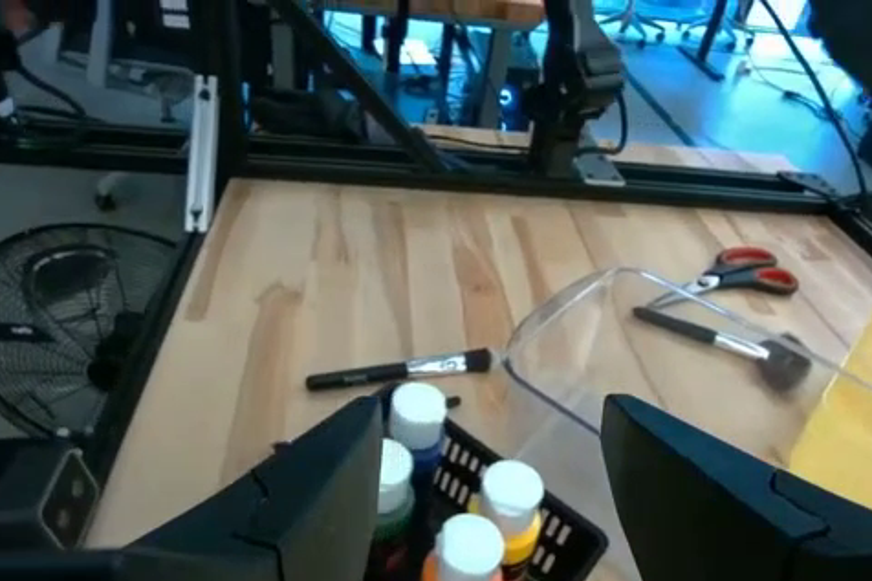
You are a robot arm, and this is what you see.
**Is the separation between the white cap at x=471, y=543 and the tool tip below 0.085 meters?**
no

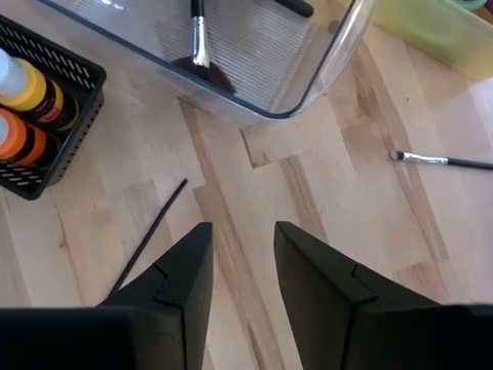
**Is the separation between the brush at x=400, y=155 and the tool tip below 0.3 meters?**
yes

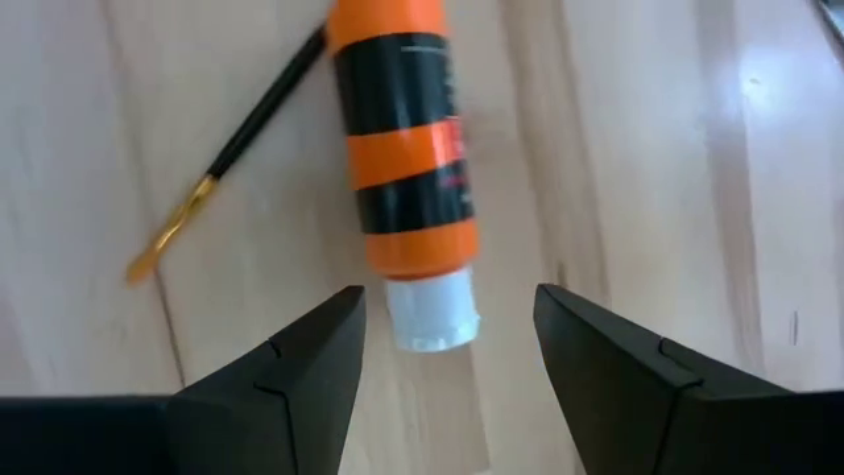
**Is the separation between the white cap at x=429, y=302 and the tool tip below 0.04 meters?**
yes

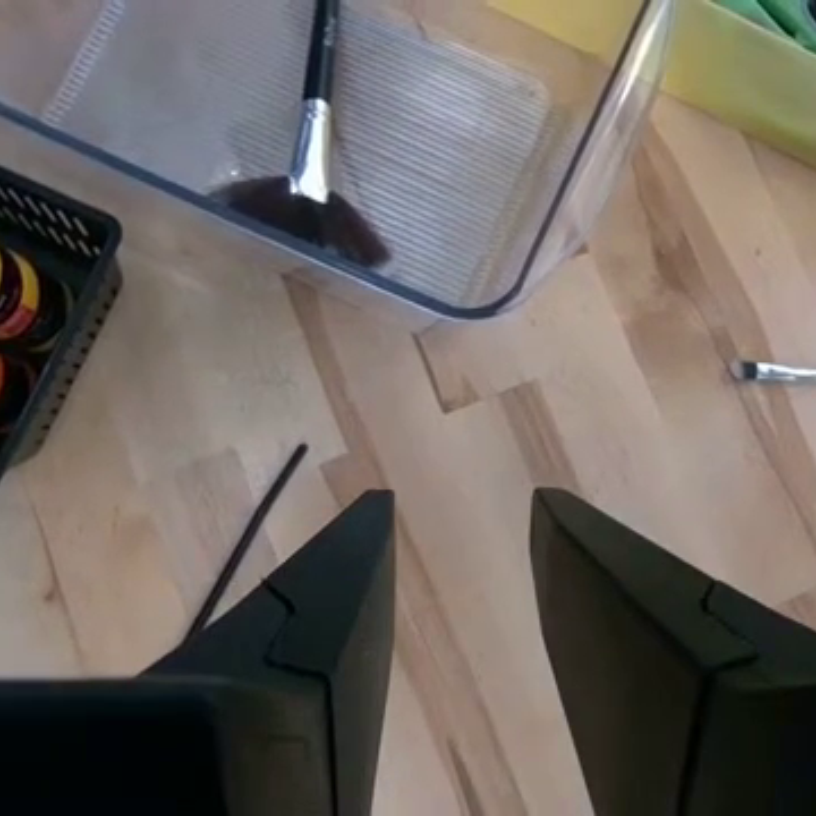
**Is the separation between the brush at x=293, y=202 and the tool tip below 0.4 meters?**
yes

